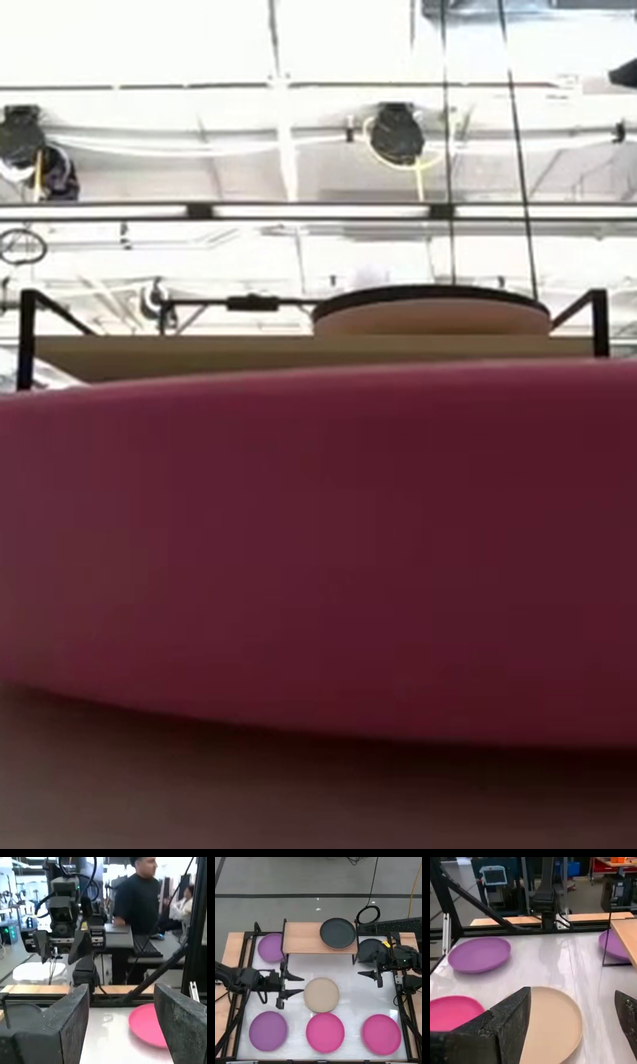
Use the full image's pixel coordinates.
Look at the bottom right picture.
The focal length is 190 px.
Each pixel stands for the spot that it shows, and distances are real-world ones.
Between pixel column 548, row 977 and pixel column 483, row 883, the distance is 2.367m.
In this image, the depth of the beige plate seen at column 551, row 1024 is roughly 0.393m.
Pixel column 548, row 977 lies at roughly 0.521m from the camera.
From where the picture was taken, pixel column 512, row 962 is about 0.591m away.
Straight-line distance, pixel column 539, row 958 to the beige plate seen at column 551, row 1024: 0.246m.
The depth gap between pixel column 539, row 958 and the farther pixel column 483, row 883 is 1.926m.
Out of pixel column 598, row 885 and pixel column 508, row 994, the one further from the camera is pixel column 598, row 885.
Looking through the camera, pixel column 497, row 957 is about 0.607m away.
